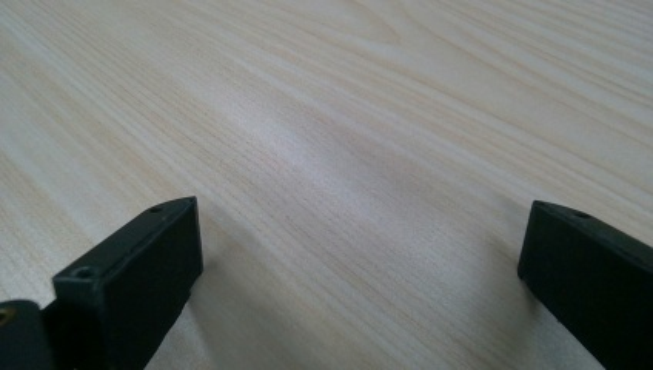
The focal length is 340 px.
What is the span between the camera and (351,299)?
0.314 feet

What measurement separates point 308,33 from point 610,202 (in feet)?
0.421

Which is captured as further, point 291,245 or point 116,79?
point 116,79

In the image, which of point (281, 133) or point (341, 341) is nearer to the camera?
point (341, 341)

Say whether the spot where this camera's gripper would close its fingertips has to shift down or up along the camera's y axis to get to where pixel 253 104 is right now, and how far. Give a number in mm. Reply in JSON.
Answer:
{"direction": "up", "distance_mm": 37}

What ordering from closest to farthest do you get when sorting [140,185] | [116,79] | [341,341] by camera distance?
1. [341,341]
2. [140,185]
3. [116,79]

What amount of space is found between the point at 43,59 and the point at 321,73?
11.6cm

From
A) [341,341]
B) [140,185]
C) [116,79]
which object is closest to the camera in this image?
[341,341]

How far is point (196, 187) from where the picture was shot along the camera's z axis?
4.40 inches

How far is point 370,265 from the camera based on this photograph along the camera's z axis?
10.0 centimetres

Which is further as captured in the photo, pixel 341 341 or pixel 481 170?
pixel 481 170

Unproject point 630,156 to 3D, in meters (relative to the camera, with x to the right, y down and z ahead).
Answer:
(0.107, -0.010, 0.116)

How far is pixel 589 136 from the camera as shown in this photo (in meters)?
0.120

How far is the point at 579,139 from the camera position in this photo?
0.119 meters

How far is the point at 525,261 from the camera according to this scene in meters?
0.094

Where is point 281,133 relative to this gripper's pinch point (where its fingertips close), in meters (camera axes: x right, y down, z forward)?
(-0.025, -0.025, 0.009)

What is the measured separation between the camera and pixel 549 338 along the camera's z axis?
0.299 feet

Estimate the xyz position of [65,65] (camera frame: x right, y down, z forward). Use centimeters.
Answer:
(-10.7, -4.9, 13.7)

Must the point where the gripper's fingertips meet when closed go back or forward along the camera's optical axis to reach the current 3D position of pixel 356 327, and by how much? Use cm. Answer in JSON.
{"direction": "back", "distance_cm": 2.0}

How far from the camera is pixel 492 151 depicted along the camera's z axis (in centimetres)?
11.8

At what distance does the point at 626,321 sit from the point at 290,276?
75 mm

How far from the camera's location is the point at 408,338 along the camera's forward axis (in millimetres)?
91

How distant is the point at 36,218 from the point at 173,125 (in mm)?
52

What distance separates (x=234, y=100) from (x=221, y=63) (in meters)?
0.021

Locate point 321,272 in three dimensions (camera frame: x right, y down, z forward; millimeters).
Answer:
(-1, 26, 99)

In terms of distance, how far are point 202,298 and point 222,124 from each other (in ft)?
0.200

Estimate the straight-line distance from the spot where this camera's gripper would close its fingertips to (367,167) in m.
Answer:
0.014
